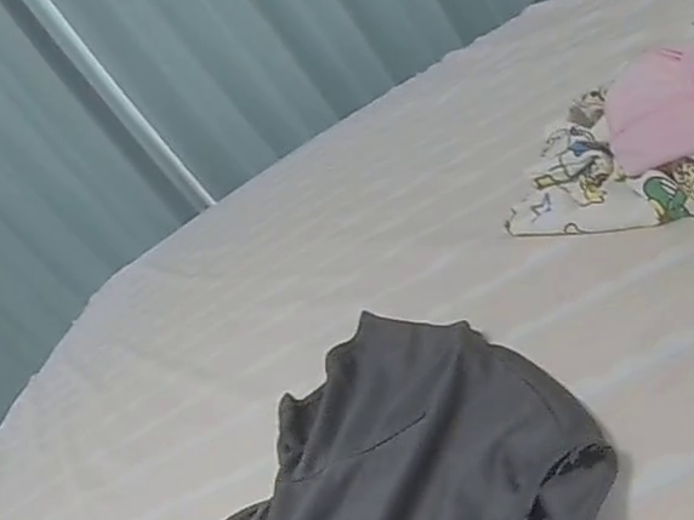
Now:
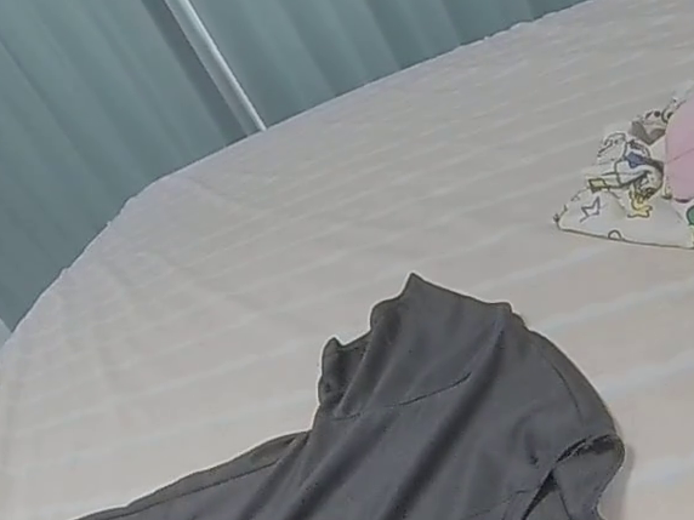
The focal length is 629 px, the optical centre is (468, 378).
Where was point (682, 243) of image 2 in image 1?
[645, 221]
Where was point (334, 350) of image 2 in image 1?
[289, 407]
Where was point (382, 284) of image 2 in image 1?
[336, 329]
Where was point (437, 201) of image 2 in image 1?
[385, 236]
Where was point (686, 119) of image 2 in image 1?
[624, 90]
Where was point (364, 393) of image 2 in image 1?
[325, 447]
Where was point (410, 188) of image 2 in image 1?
[357, 229]
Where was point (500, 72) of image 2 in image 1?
[436, 101]
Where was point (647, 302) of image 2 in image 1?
[617, 291]
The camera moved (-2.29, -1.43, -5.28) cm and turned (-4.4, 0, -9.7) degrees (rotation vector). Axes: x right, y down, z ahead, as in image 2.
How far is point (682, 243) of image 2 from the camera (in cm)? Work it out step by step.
Match in image 1: (645, 221)
Lens distortion: too large to triangulate
Depth ≈ 47.7 cm
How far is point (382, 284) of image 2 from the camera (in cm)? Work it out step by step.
Match in image 1: (336, 329)
Lens distortion: small
With the camera's turn undone = (336, 329) rotated by (4.4, 0, 9.7) degrees = (349, 258)
Parallax in x = 349 - 382 = -33 px
Pixels from centre = 349 - 468 = -119 px
Depth = (focal length · move right - pixels from centre · move ahead) / parallax = (629 · (-2.29) - (-119) · (-5.28)) / (-33) = (-1440.41 - 628.32) / (-33) = -2068.73 / (-33) = 62.7 cm
